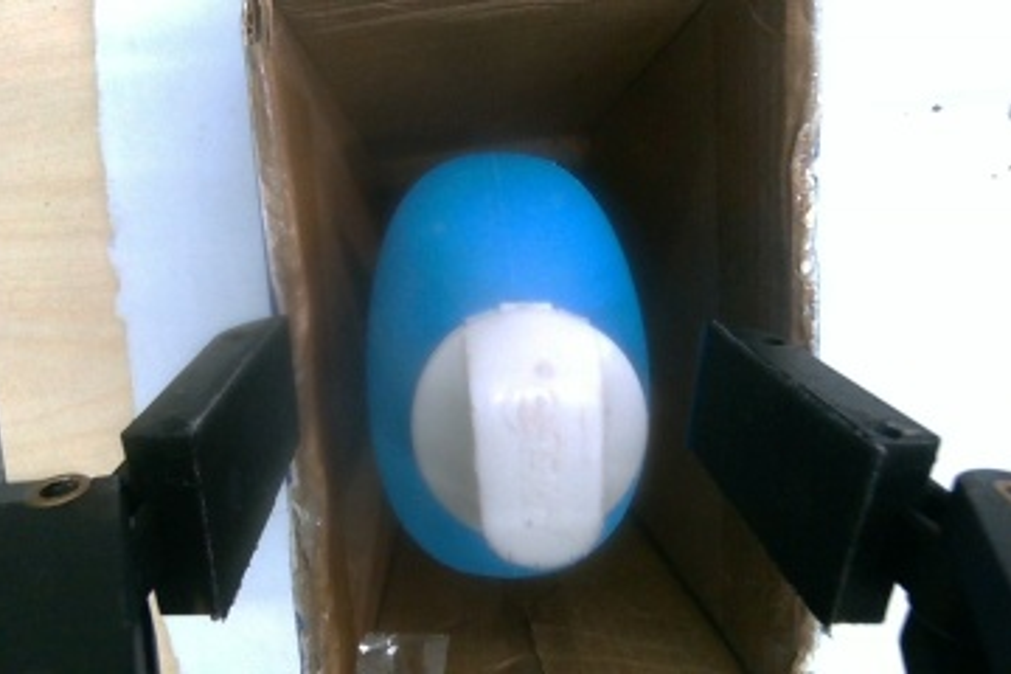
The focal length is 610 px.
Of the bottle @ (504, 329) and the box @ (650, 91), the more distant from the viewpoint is the box.
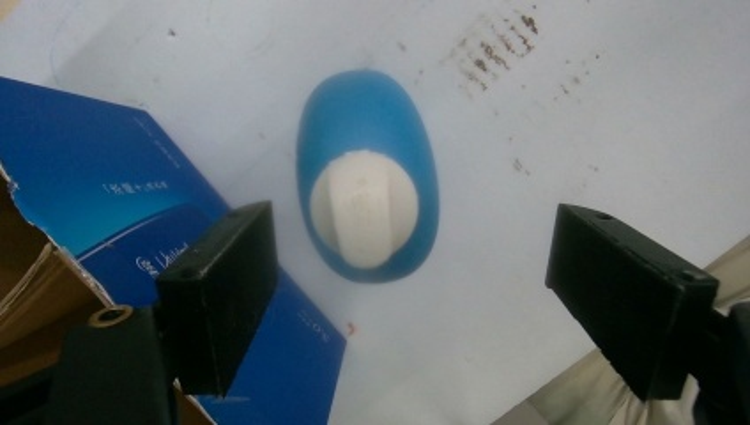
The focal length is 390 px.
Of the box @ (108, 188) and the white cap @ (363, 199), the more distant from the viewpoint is the box.
